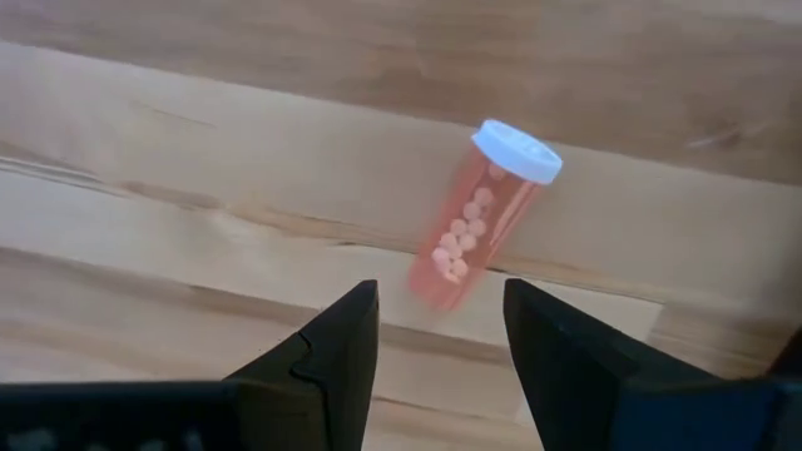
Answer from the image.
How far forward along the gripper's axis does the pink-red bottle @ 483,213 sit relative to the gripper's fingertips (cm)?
4.4 centimeters.
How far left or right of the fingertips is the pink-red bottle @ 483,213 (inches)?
Right 0.6 inches.
